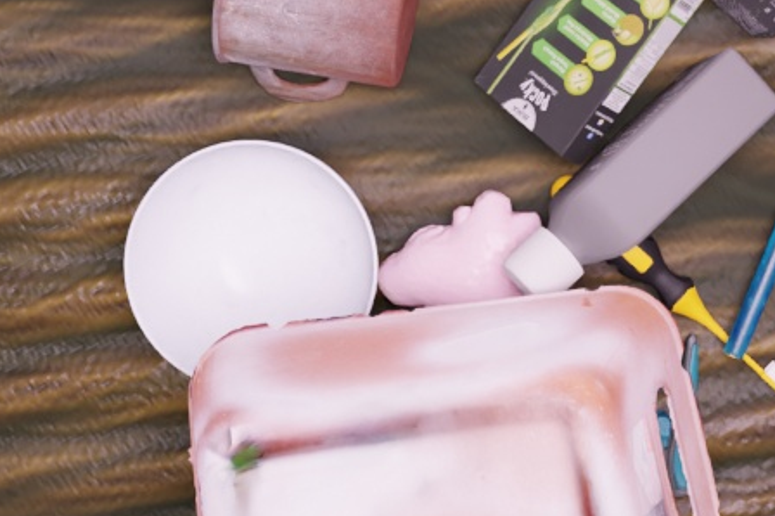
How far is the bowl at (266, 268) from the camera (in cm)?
93.6
